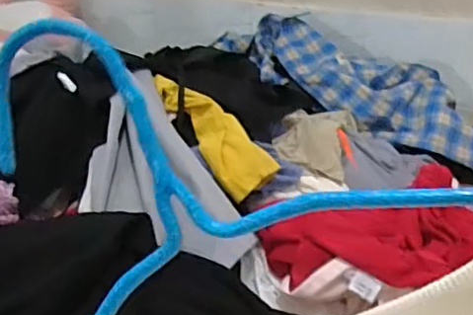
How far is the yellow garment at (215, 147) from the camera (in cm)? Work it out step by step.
Edge pixels: (155, 74), (251, 194)
Actual size ≈ 21.0 cm
Apparent size = √((251 - 155)² + (194 - 74)²) = 154 px
Focal length ≈ 580 px
Distance = focal length · actual size / apparent size = 580 · 21.0 / 154 = 79.1 cm
